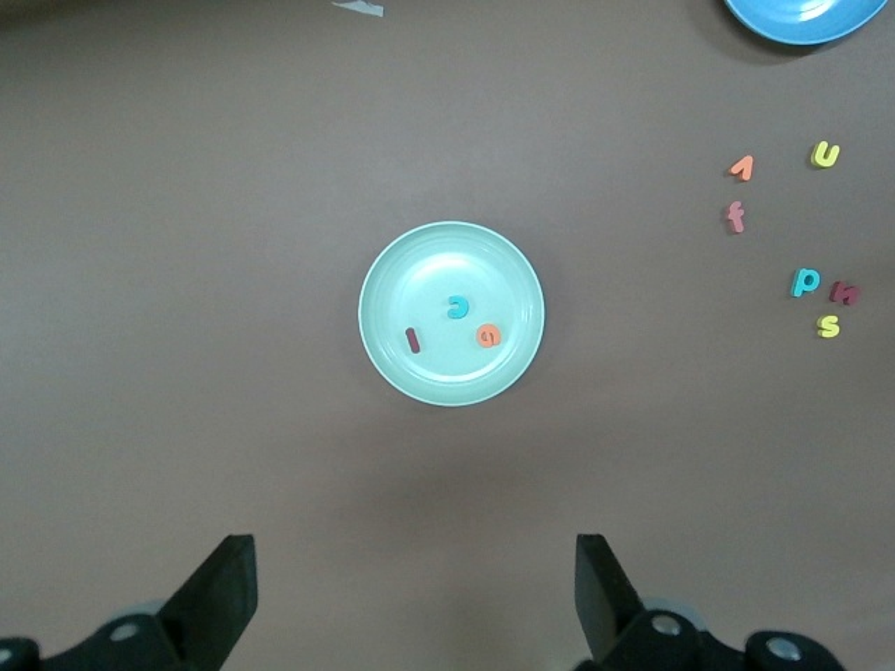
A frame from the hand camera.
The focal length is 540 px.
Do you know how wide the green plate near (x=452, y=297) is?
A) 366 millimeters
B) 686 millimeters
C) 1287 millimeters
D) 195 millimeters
D) 195 millimeters
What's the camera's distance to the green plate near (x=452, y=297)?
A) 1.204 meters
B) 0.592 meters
B) 0.592 meters
